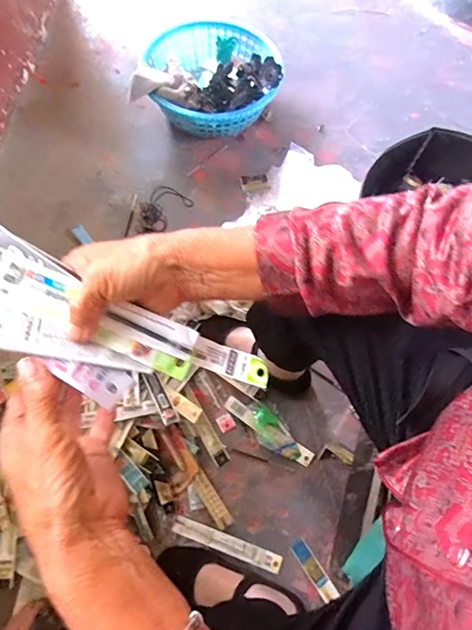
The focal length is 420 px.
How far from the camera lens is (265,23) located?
1.161 m

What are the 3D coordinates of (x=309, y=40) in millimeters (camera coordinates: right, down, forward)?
(208, -773, 1174)

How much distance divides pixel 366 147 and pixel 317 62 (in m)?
0.314

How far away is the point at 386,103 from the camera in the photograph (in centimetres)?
108.7

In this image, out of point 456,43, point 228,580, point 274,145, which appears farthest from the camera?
point 456,43

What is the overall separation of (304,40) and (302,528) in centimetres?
122.7

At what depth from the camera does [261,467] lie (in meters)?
0.712

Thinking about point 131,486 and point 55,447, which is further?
point 131,486

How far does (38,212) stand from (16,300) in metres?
0.729

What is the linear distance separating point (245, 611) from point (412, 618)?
1.122ft

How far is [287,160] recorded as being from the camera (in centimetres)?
94.0

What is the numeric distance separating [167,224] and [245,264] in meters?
0.643

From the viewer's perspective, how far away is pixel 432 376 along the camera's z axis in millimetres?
366

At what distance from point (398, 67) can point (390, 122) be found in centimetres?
19.5

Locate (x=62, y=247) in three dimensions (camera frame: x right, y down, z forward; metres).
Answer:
(-0.365, -0.142, 0.876)

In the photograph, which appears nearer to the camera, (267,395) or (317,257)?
(317,257)

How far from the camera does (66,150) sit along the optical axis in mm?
1026

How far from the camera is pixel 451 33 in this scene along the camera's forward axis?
119.8 centimetres

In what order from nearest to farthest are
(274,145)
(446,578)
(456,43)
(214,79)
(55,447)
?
1. (446,578)
2. (55,447)
3. (214,79)
4. (274,145)
5. (456,43)

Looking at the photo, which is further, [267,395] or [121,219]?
[121,219]

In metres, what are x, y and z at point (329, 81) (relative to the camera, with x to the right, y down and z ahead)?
(0.248, -0.619, 1.102)

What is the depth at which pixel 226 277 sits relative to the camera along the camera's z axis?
0.314 m

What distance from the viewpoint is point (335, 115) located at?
41.92 inches
